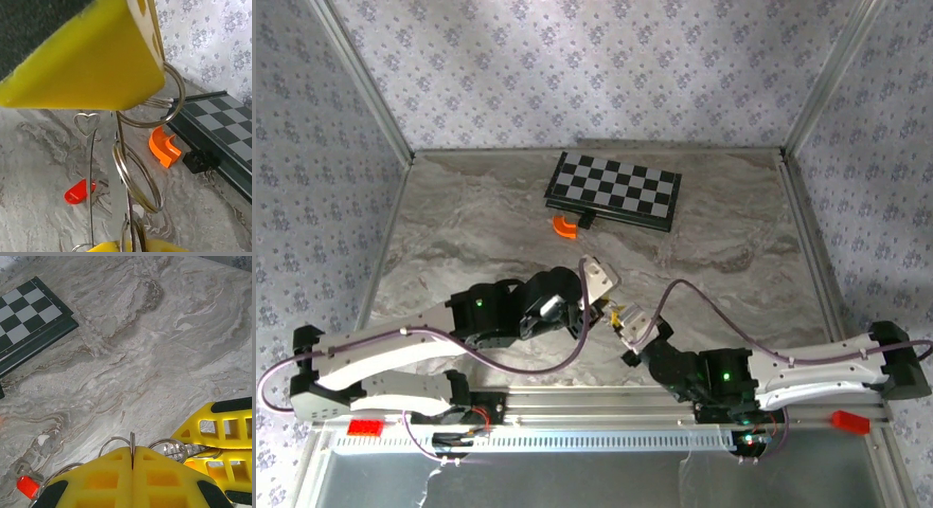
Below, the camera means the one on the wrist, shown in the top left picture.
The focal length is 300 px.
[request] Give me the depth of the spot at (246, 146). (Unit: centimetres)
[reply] 49.7 cm
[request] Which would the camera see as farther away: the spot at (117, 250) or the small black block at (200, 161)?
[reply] the small black block at (200, 161)
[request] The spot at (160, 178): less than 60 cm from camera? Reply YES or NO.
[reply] YES
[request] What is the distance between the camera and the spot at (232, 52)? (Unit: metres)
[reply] 0.692 m
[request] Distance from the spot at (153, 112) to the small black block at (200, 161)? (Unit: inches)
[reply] 6.2 in
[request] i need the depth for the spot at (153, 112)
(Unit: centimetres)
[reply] 58.8 cm
